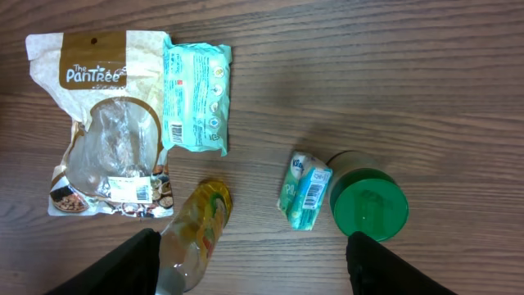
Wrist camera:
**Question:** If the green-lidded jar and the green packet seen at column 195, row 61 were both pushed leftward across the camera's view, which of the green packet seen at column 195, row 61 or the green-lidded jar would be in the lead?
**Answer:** the green packet

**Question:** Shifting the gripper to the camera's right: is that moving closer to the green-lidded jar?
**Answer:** yes

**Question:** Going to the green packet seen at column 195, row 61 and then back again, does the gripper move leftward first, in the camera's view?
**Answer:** yes

